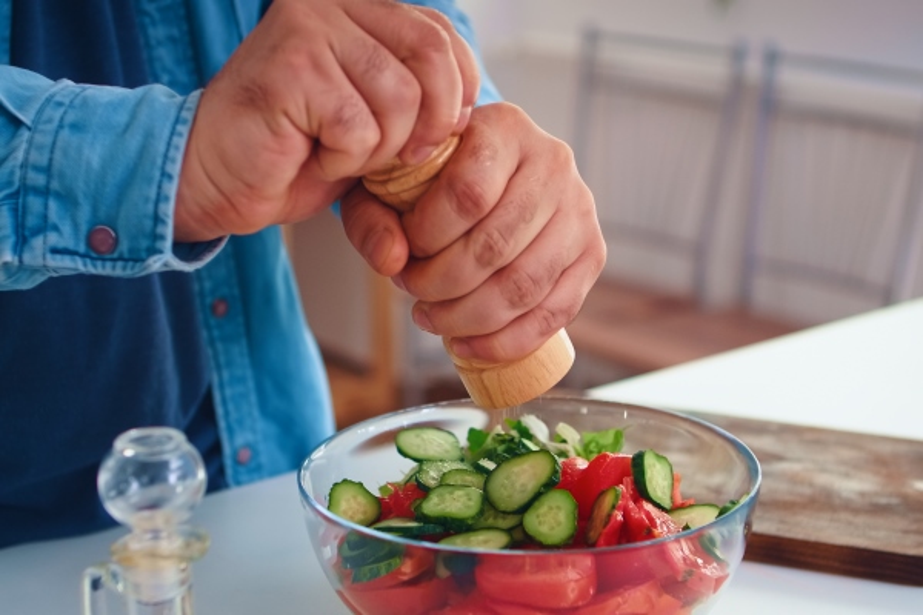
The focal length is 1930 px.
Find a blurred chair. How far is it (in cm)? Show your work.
Pixel: (657, 194)
Opposite edges: (651, 37), (657, 366)
Size in pixels = sqrt((657 - 651)**2 + (366 - 37)**2) = 329 px
Real size ~ 51.3 cm
Distance from the camera = focal length * real size / size in pixels = 1930 * 51.3 / 329 = 300.9 cm
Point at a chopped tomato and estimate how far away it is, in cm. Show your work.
Pixel: (539, 580)
Opposite edges: (474, 577), (596, 580)
Size in pixels = sqrt((596 - 474)**2 + (580 - 577)**2) = 122 px
Real size ~ 5.5 cm
Distance from the camera = focal length * real size / size in pixels = 1930 * 5.5 / 122 = 87.0 cm
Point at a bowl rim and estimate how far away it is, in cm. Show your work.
Pixel: (545, 552)
Opposite edges: (300, 488), (762, 483)
Size in pixels = sqrt((762 - 300)**2 + (488 - 483)**2) = 462 px
Real size ~ 22.5 cm
Distance from the camera = focal length * real size / size in pixels = 1930 * 22.5 / 462 = 94.0 cm
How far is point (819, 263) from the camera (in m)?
2.772
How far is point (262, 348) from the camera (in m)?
1.270
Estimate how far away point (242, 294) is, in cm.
125.2
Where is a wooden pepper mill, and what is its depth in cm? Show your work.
Pixel: (477, 374)
Opposite edges: (397, 162), (533, 398)
Size in pixels = sqrt((533 - 397)**2 + (398 - 162)**2) = 272 px
Real size ~ 14.2 cm
Distance from the camera = focal length * real size / size in pixels = 1930 * 14.2 / 272 = 100.8 cm
